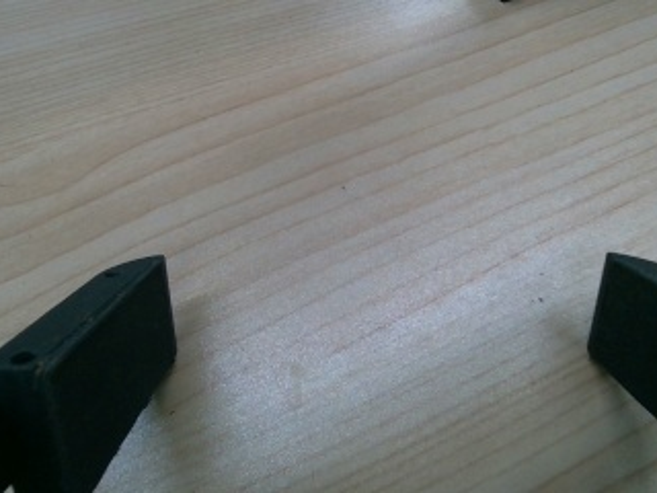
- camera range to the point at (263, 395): 12.4cm
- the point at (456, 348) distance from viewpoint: 12.9cm
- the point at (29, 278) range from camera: 14.2cm
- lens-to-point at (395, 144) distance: 16.4cm
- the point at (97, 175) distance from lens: 16.0cm
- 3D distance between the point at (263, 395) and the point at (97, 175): 9.9cm
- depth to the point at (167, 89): 17.8cm
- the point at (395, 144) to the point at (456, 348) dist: 7.6cm
